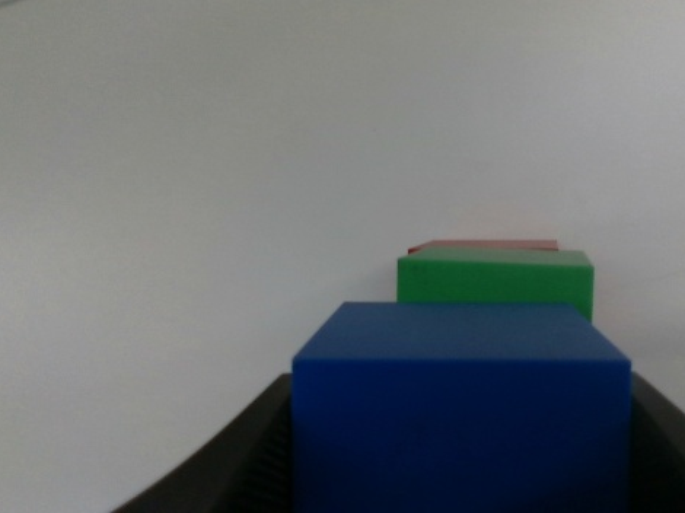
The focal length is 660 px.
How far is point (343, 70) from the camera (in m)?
0.265
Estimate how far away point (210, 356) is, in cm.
27.4
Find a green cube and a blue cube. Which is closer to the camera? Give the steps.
Green cube: pixel (496, 286), depth ≈ 16.7 cm
Blue cube: pixel (461, 411), depth ≈ 10.7 cm
Compare the depths: 10.7 < 16.7
Closer to the camera: blue cube
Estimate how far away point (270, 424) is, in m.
0.098
